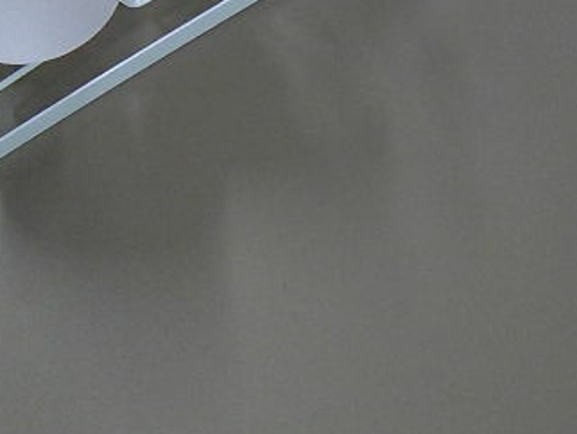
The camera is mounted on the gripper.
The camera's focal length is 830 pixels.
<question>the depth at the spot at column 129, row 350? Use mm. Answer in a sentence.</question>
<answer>Looking through the camera, the spot at column 129, row 350 is about 403 millimetres away.</answer>
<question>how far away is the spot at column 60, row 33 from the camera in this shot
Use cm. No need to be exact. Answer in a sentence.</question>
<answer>From the lens, the spot at column 60, row 33 is about 33 centimetres away.</answer>
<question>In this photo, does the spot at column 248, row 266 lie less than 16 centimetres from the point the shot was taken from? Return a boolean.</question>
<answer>false</answer>
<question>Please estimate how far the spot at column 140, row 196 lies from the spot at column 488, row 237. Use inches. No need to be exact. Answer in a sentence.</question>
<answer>A string stretched from the spot at column 140, row 196 to the spot at column 488, row 237 would measure 7 inches.</answer>
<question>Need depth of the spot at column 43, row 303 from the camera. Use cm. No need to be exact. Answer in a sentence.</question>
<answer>Seen from the camera, the spot at column 43, row 303 lies at a depth of 42 centimetres.</answer>
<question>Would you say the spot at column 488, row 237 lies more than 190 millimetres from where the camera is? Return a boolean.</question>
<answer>true</answer>
